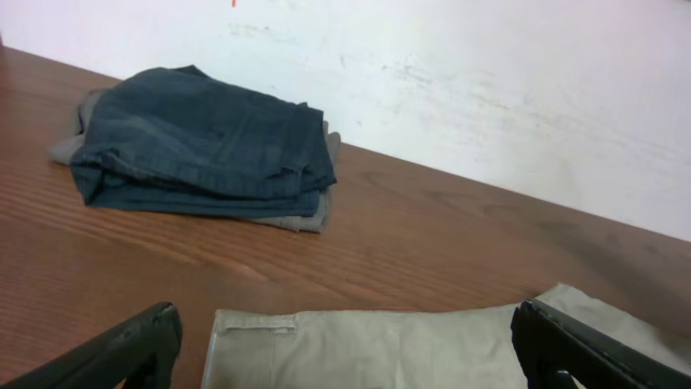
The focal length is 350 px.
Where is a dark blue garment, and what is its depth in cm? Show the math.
Location: (200, 147)
Endpoints: (88, 132), (327, 150)
Span in pixels = √((327 - 88)² + (150 - 132)²) = 240 px
Physical span ≈ 25.5 cm
Depth = focal length × physical span / span in pixels = 350 × 25.5 / 240 = 37.2 cm
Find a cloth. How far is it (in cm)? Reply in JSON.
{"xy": [306, 350], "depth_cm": 26.7}
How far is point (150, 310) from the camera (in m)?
0.085
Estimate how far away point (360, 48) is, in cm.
52.7
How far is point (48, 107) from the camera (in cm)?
44.2
